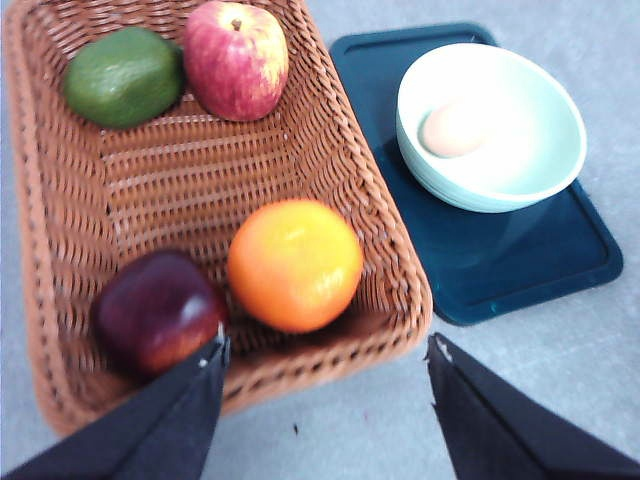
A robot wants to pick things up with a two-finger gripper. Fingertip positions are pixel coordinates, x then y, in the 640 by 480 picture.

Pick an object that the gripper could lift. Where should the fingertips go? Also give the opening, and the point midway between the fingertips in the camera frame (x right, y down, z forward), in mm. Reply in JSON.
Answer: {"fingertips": [[217, 249], [366, 290]], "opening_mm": 90, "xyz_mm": [-24, 18, 266]}

